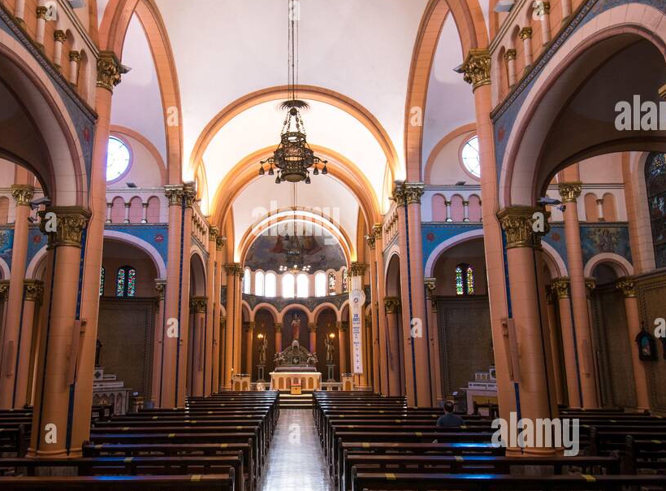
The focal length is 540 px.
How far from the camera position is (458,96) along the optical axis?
64.5ft

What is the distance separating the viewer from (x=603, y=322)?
20.5 m

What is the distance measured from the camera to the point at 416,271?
1840 cm

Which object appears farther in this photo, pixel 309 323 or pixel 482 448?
pixel 309 323

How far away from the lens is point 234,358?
3508cm

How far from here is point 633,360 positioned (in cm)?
1838

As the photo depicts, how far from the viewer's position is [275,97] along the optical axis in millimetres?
20233

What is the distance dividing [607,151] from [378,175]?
13.6 m

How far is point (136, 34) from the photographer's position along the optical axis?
15.6 m

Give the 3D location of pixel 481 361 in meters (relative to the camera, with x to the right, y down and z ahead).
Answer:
(6.28, 4.97, 23.42)

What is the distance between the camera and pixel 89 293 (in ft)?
29.9

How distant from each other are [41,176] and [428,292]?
1395cm

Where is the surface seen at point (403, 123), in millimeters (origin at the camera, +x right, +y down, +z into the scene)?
(2330, -4121, 18589)

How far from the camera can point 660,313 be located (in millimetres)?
17755

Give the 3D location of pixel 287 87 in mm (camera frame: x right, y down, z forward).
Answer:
(-1710, -5823, 20025)

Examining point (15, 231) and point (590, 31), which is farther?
point (15, 231)

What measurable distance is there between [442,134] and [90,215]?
1499 cm

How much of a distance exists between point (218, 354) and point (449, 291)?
12.6 meters

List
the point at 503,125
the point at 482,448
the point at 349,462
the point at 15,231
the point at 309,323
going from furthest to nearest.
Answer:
the point at 309,323
the point at 15,231
the point at 503,125
the point at 482,448
the point at 349,462

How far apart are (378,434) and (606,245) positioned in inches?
563

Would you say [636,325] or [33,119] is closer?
[33,119]

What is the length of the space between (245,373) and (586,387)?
27138 mm

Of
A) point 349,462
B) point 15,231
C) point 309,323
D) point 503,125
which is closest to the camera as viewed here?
point 349,462
